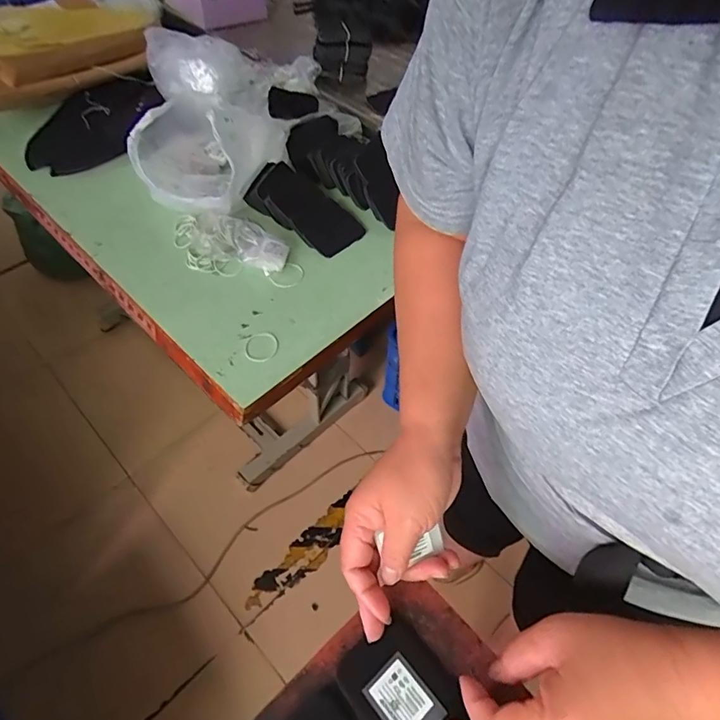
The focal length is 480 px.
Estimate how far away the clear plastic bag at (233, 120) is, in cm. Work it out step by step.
Endpoints: (222, 39), (184, 213)
Actual size ≈ 29.8 cm
Size in the image = √((222 − 184)² + (213 − 39)²) = 178 px
Distance = focal length × actual size ÷ size in the image = 480 × 29.8 ÷ 178 = 80.4 cm
